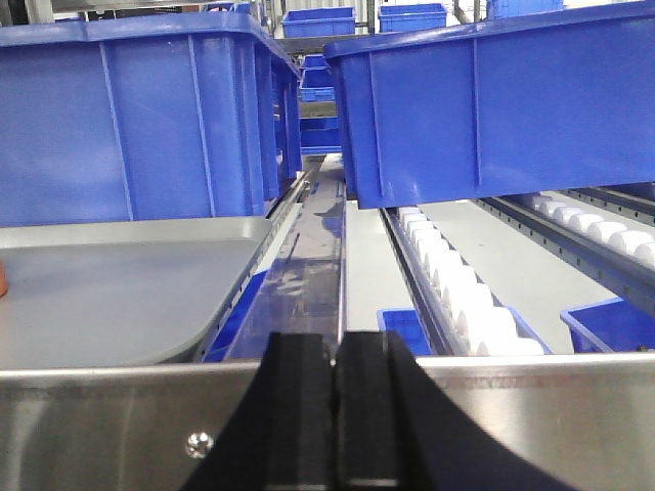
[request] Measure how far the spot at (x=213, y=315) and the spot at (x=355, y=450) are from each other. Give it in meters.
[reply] Approx. 0.216 meters.
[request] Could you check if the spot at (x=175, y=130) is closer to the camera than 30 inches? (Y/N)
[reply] Y.
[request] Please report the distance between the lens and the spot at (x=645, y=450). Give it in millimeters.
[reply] Approx. 153 millimeters.
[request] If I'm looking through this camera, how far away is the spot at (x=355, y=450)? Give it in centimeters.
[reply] Approx. 7.6 centimeters.
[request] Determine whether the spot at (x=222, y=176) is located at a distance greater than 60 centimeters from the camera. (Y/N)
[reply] N.
